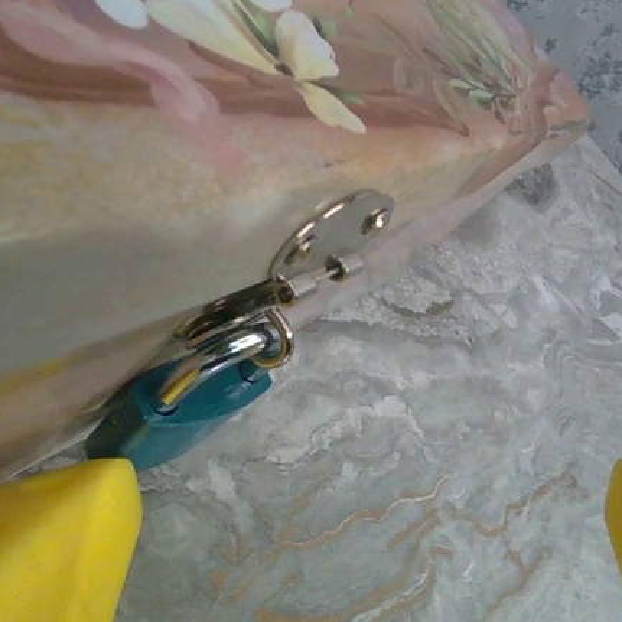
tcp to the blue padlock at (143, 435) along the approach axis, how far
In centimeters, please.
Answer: 0.5 cm.
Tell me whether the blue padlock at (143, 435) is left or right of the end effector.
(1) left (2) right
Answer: (1) left
